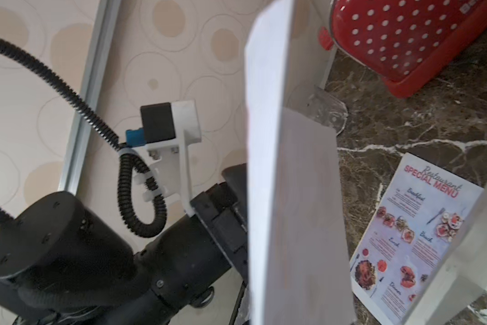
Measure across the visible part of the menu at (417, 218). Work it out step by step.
Real span ≈ 20.7 cm
Edges: (369, 309), (444, 169)
Apparent span = √((444 − 369)² + (309 − 169)²) = 159 px
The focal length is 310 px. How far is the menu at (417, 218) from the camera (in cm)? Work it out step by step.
Depth = focal length × real span / apparent span = 310 × 20.7 / 159 = 40.4 cm
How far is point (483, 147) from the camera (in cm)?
35.5
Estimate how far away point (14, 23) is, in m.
0.47
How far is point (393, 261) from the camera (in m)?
0.42
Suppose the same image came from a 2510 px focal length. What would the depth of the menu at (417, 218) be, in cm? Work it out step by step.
Depth = focal length × real span / apparent span = 2510 × 20.7 / 159 = 326.8 cm
